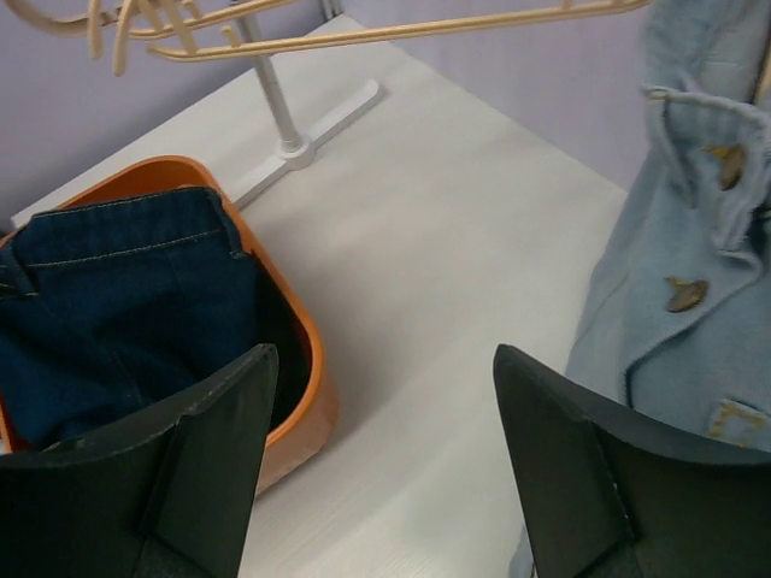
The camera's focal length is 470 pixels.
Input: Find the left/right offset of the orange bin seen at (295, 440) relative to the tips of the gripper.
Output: left: 7.9 centimeters
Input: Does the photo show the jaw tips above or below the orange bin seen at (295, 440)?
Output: above
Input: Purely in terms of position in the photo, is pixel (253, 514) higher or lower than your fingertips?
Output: lower
